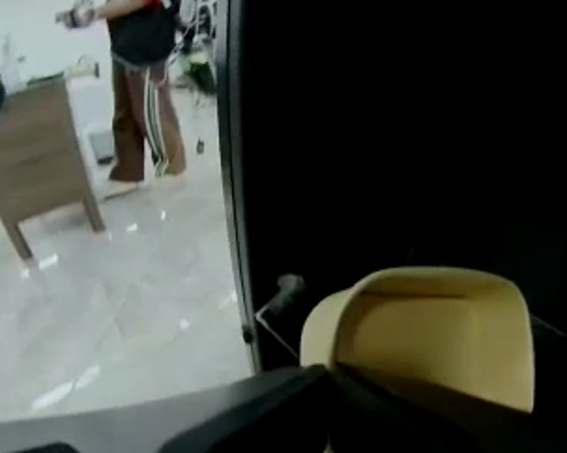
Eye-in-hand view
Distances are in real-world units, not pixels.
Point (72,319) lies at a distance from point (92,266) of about 27 centimetres.
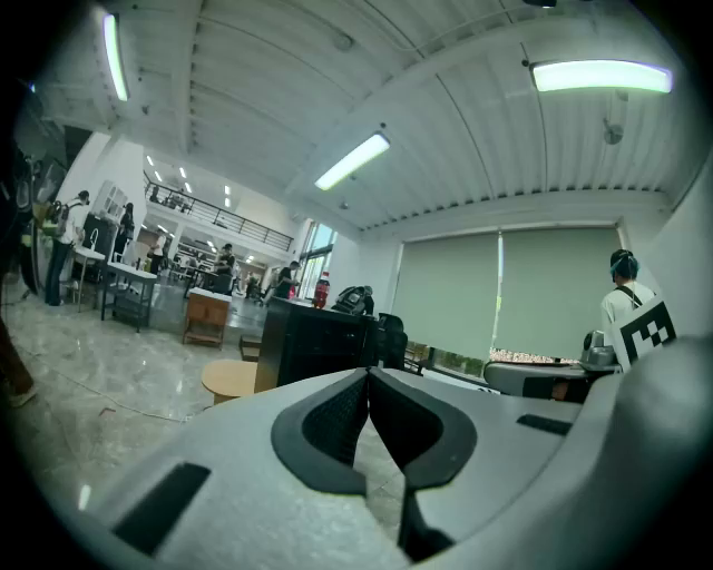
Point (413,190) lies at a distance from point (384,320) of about 190 centimetres.
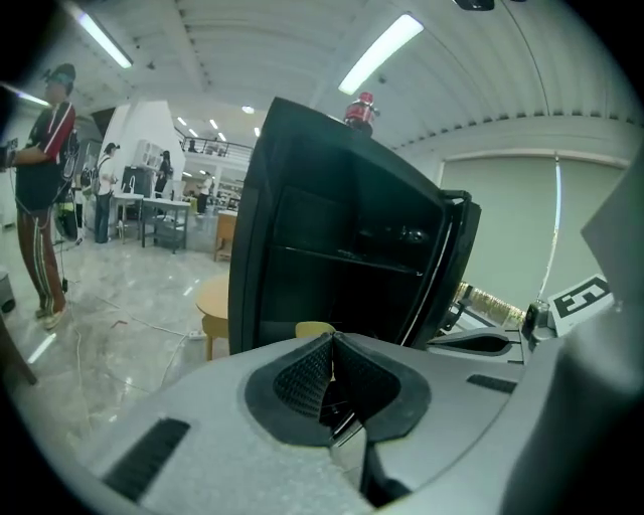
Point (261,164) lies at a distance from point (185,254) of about 258 centimetres.
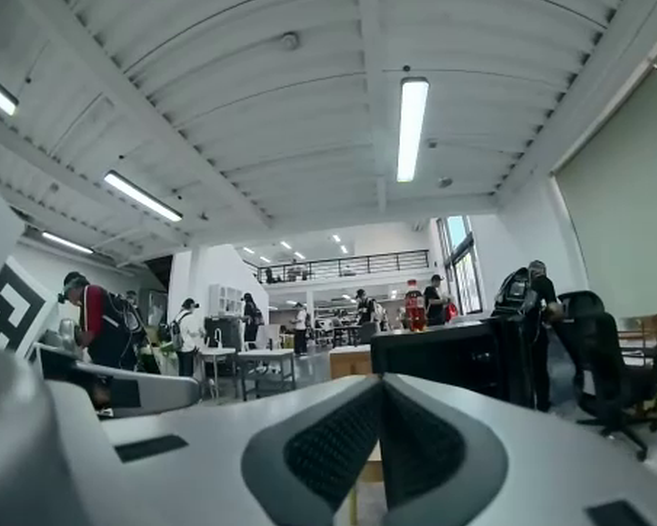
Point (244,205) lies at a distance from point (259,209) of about 33 centimetres.
